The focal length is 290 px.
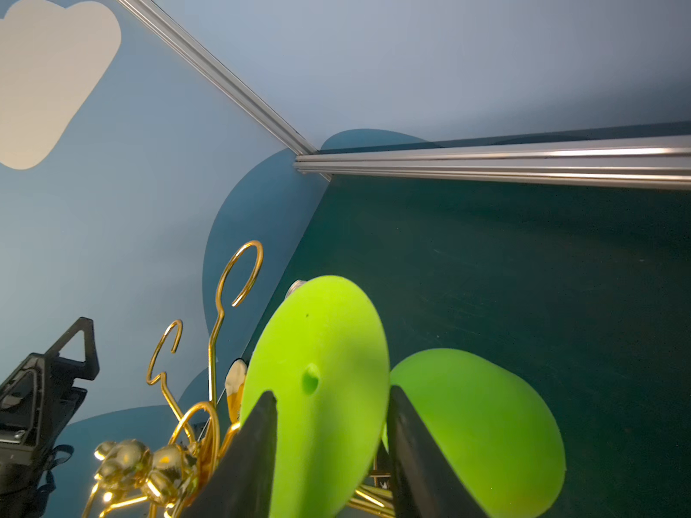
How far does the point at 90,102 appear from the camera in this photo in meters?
0.486

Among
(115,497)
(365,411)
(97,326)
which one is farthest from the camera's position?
(97,326)

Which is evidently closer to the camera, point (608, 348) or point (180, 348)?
point (608, 348)

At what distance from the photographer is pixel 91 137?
49.9cm

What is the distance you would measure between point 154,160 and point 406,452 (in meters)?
0.686

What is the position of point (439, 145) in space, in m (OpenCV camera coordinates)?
(0.148, -0.172, 0.465)

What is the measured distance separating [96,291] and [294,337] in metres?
0.664

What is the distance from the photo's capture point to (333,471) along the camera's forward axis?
0.085 metres

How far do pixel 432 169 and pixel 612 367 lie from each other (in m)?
0.279

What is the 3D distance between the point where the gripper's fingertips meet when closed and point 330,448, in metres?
0.012

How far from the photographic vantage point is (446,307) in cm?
41.5

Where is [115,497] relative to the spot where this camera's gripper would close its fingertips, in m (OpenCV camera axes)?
(-0.102, 0.063, 0.042)

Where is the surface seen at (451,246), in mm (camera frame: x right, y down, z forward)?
(155, -20, 445)

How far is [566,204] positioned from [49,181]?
0.812 metres

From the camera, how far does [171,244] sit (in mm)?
625

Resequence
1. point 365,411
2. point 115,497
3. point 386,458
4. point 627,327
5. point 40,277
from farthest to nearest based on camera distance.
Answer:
point 40,277 → point 627,327 → point 386,458 → point 115,497 → point 365,411

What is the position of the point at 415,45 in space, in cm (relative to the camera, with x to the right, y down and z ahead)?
(7.9, -22.8, 32.1)

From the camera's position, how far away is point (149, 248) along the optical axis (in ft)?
1.974

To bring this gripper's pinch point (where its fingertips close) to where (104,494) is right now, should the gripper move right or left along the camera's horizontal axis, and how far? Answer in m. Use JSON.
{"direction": "left", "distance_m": 0.113}

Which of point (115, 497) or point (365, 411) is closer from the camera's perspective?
point (365, 411)

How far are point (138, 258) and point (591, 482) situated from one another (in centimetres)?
74.6

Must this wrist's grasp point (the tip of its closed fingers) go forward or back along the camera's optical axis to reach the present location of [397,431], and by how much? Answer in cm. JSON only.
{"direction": "back", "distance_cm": 1.9}

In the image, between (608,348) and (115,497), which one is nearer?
(115,497)

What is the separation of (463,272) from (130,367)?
720 millimetres

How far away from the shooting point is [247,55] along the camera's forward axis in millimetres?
494

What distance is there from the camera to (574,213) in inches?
13.92

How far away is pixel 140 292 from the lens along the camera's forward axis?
614 millimetres
